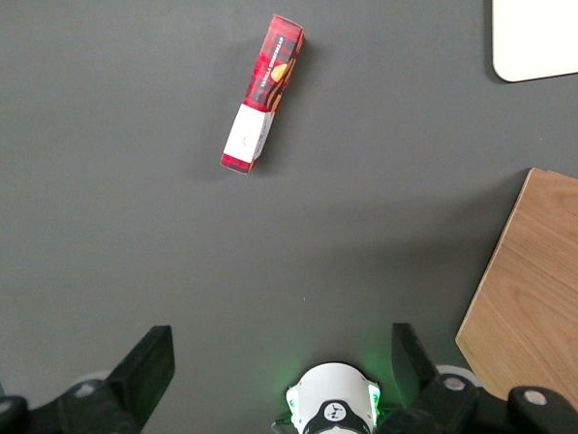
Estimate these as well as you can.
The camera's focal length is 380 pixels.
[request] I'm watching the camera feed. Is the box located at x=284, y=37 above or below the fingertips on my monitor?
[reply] above
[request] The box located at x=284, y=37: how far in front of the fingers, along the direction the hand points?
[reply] ~35.7 cm
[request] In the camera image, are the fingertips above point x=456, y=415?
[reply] yes
